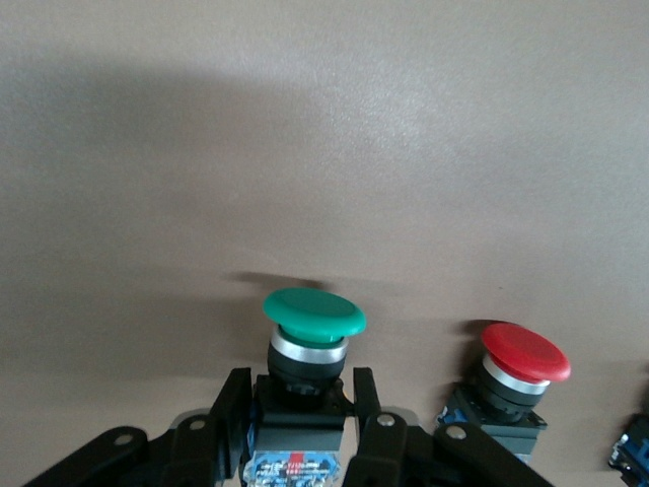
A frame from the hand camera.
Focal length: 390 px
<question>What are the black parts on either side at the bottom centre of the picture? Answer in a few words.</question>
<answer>The gripper's fingers</answer>
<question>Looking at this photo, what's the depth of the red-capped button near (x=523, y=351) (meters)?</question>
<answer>0.171 m</answer>
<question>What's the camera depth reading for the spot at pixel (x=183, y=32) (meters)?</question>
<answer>0.133 m</answer>
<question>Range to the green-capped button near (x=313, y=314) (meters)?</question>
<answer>0.132 m</answer>
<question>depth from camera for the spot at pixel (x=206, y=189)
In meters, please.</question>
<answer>0.150 m</answer>
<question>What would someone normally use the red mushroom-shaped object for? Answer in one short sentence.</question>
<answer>It is normally pressed to stop a machine, often in an emergency.</answer>
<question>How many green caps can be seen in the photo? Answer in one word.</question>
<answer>One</answer>
